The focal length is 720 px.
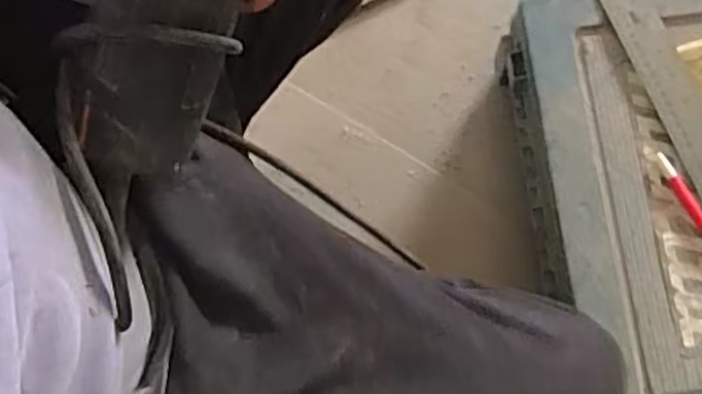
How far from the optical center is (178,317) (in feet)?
1.341

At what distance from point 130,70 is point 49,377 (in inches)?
5.49

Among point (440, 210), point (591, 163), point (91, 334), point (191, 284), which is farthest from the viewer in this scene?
point (440, 210)

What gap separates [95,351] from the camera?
33.4 cm

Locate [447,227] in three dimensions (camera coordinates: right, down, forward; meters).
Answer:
(0.096, 0.031, 0.708)

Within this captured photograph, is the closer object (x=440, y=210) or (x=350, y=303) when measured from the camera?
(x=350, y=303)

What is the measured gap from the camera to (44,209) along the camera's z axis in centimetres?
32.3

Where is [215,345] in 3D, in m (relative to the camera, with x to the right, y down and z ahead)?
(-0.074, 0.083, 0.414)

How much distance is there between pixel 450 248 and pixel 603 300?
0.584 feet

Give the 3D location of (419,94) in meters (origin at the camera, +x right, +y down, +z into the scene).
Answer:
(0.072, -0.107, 0.746)

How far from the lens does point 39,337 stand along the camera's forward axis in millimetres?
306

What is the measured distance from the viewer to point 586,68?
618mm

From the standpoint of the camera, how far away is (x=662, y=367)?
54.6 cm

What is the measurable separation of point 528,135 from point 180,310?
35.5 cm

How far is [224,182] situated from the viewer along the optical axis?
43.9cm

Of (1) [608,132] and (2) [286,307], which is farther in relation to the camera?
(1) [608,132]

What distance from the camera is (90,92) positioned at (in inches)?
13.96

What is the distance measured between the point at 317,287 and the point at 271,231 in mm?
43

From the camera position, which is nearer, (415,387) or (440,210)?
(415,387)

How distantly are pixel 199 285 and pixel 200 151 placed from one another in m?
0.081

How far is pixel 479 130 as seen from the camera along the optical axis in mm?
720

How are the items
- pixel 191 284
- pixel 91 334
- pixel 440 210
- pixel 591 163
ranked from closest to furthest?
pixel 91 334 → pixel 191 284 → pixel 591 163 → pixel 440 210

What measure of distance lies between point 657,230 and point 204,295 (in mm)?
375
